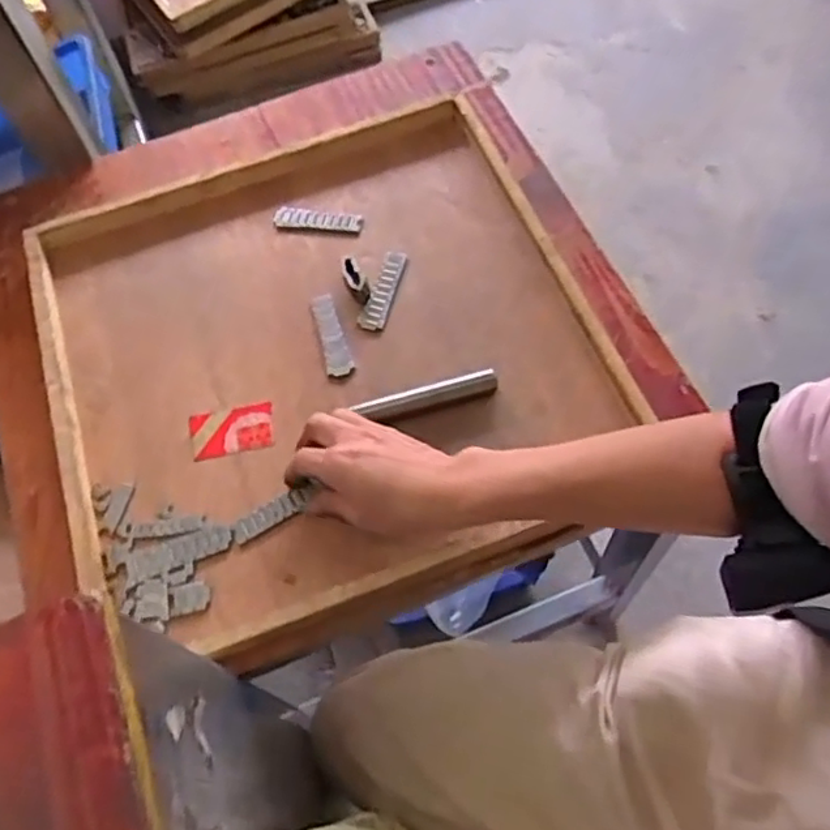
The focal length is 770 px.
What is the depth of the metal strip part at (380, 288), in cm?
62.3
